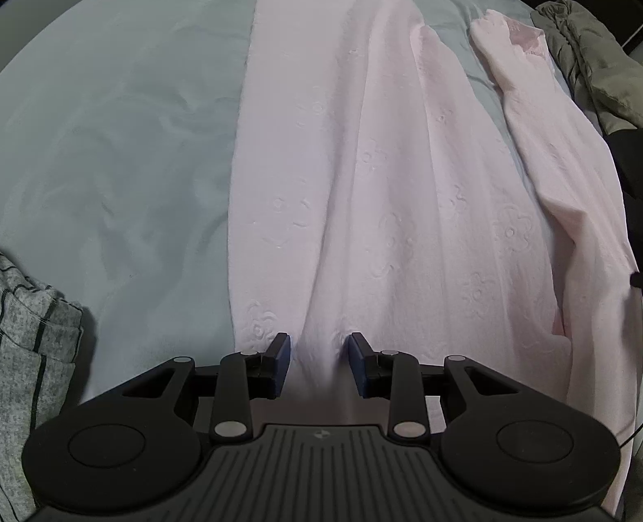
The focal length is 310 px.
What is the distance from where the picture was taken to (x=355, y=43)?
0.822ft

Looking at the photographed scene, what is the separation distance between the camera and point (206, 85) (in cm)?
20.1

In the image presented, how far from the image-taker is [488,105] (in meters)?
0.261

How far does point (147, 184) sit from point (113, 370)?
11.6cm

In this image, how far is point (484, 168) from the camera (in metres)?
0.224

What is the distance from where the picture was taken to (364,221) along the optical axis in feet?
0.596

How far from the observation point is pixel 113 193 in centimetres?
16.2

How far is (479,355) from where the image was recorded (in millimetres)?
167

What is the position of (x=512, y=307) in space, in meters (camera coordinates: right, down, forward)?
(0.136, 0.032, 0.183)

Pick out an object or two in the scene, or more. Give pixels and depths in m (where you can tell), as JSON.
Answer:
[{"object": "olive-grey garment", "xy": [589, 64]}, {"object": "pink garment", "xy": [360, 179], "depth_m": 0.192}]

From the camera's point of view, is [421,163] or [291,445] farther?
[421,163]

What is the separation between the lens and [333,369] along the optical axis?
14.7 cm

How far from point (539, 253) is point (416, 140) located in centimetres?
13.5

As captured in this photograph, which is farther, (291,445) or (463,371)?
(463,371)

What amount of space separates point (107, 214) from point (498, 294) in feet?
0.876

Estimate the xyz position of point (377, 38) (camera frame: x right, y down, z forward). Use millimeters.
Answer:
(62, -245, 263)

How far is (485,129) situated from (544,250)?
0.130m

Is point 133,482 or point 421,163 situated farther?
point 421,163
